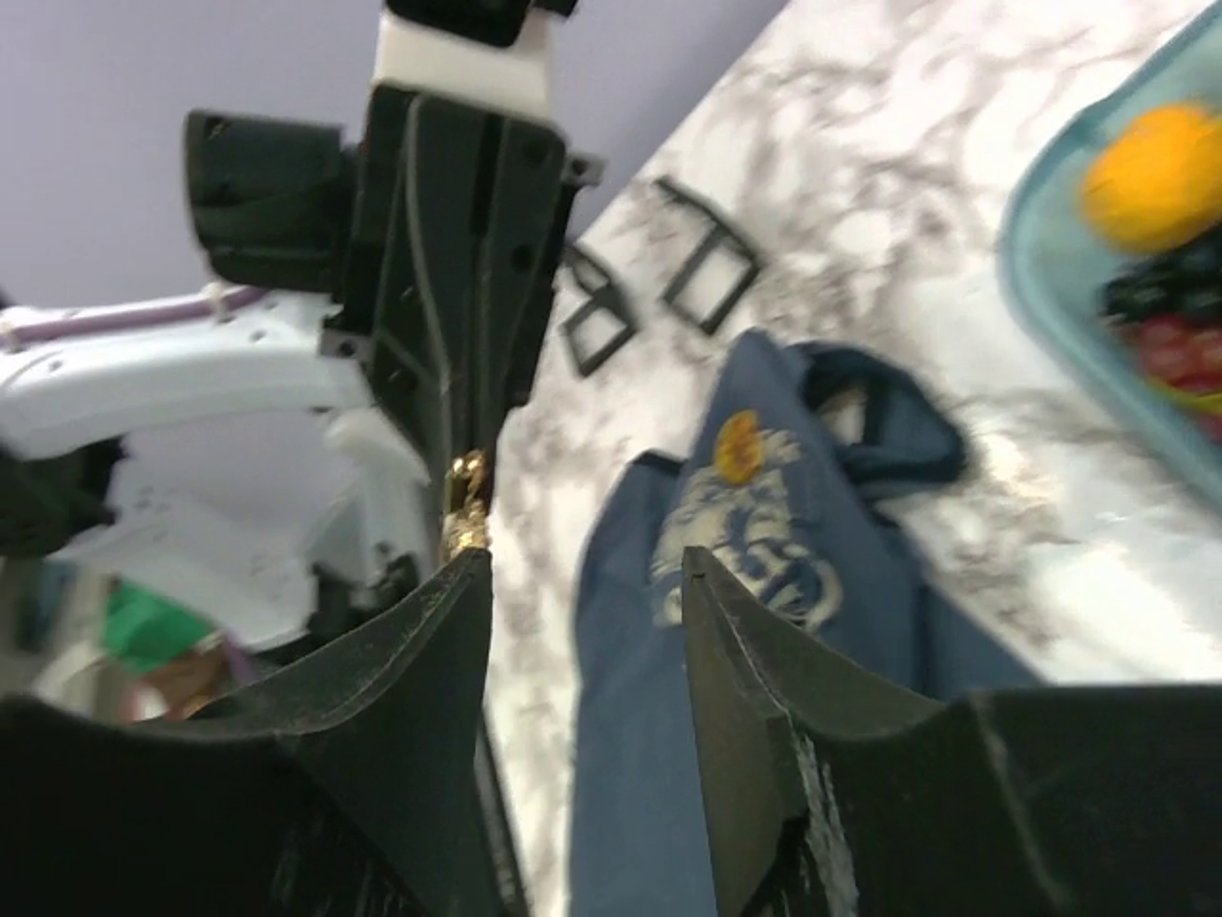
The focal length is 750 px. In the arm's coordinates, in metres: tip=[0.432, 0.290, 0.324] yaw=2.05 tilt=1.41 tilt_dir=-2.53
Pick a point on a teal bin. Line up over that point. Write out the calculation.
Teal bin: at (1054, 266)
Where the gripper would land: (1010, 732)
Gap right in the image ≈ 0.086 m
Gap up in the image ≈ 0.189 m
Image right, in the arm's axes = (cos(yaw), sin(yaw)) = (cos(2.05), sin(2.05)) = (-0.461, 0.887)
Image up, in the arm's axes = (-sin(yaw), cos(yaw)) = (-0.887, -0.461)
Move = gap right × image right + gap up × image up = 0.086 × (-0.461, 0.887) + 0.189 × (-0.887, -0.461) = (-0.207, -0.011) m
Goal = tip + move = (0.432, 0.290) + (-0.207, -0.011) = (0.225, 0.279) m
Distance to move = √((-0.207)² + (-0.011)²) = 0.207 m
Lined up before moving (within 0.02 m)? 0.207 ≥ 0.02, so no
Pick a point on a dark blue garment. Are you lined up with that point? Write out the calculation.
Dark blue garment: at (799, 530)
Where the gripper would land: (1010, 732)
Gap right in the image ≈ -0.061 m
Gap up in the image ≈ 0.099 m
Image right, in the arm's axes = (cos(yaw), sin(yaw)) = (cos(2.05), sin(2.05)) = (-0.461, 0.887)
Image up, in the arm's axes = (-sin(yaw), cos(yaw)) = (-0.887, -0.461)
Move = gap right × image right + gap up × image up = -0.061 × (-0.461, 0.887) + 0.099 × (-0.887, -0.461) = (-0.060, -0.100) m
Goal = tip + move = (0.432, 0.290) + (-0.060, -0.100) = (0.372, 0.190) m
Distance to move = √((-0.060)² + (-0.100)²) = 0.117 m
Lined up (within 0.02 m)? 0.117 ≥ 0.02, so no
